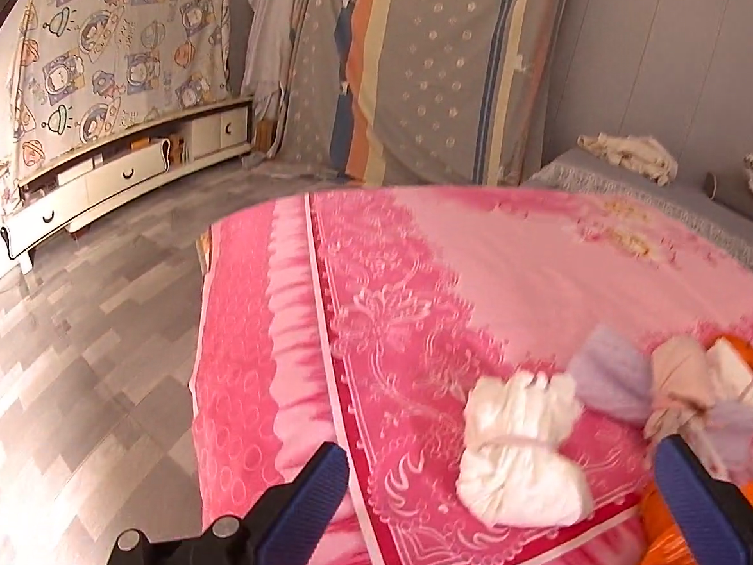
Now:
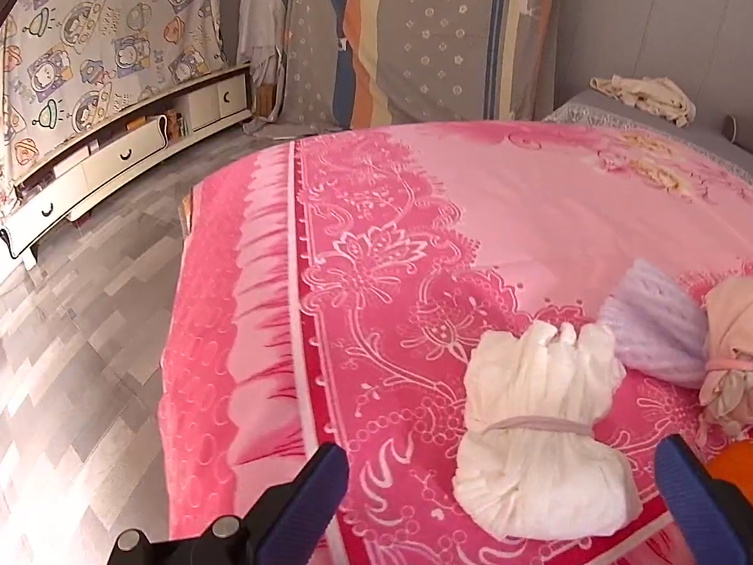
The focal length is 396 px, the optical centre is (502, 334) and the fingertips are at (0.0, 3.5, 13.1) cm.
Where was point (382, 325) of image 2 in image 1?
[398, 369]
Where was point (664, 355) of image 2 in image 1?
[617, 398]
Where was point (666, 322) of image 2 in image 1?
[620, 373]
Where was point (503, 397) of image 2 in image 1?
[493, 424]
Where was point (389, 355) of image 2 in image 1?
[404, 393]
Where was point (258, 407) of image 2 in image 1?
[301, 426]
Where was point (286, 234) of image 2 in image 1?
[312, 286]
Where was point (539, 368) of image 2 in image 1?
[519, 404]
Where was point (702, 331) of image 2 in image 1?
[648, 380]
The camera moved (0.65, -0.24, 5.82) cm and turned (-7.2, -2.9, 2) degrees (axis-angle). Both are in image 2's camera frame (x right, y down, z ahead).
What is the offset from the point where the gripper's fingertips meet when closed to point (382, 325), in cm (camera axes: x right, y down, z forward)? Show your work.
Match in image 1: (398, 369)
Lens distortion: small
Corrected for the turn = (398, 369) rotated by (7.2, 2.9, -2) degrees = (420, 322)
Disparity in x = 420 − 382 = 38 px
Pixels from centre = 420 − 502 = -82 px
Depth = (focal length × move right − pixels from centre × move ahead) / disparity = (396 × 0.65 − (-82) × 5.82) / 38 = (257.4 − (-477.24)) / 38 = 734.64 / 38 = 19.3 cm
Right of the camera ≈ -6.0 cm
Down from the camera ≈ -0.5 cm
Offset = (right, down, depth) − fingertips = (-6.0, -0.5, 19.3) − (0.0, 3.5, 13.1) = (-6.0, -4.0, 6.2) cm
If I closed now, would that point be between the fingertips? no
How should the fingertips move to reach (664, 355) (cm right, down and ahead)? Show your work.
Match in image 1: (617, 398)
Lens distortion: too large to triangulate
Depth ≈ 18.9 cm
Right of the camera ≈ 8.2 cm
Down from the camera ≈ 1.1 cm
Offset = (right, down, depth) − fingertips = (8.2, 1.1, 18.9) − (0.0, 3.5, 13.1) = (8.2, -2.4, 5.8) cm
If I closed now, would that point be between the fingertips? no
